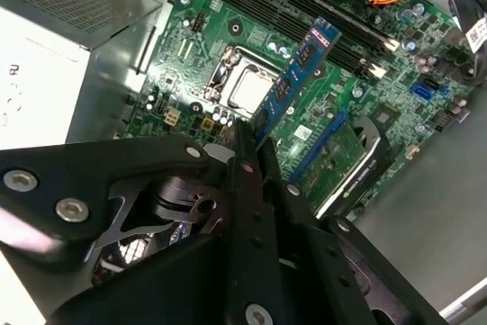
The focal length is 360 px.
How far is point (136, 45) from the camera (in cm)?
25.0
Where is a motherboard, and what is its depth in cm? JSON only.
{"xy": [388, 88], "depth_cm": 29.3}
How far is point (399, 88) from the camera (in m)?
0.293
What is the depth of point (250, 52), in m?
0.282
